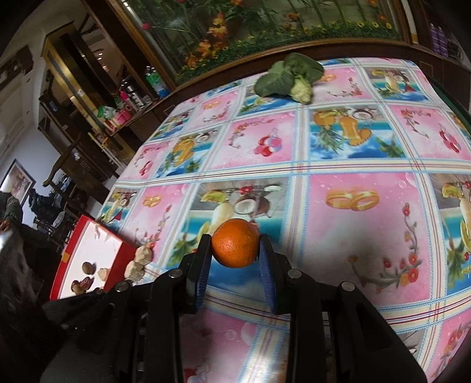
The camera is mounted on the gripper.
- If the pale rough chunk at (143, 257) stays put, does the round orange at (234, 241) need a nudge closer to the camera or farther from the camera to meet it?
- Farther
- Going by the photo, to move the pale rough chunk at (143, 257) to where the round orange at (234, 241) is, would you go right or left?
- Right
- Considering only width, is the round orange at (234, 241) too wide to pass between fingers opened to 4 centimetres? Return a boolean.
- False
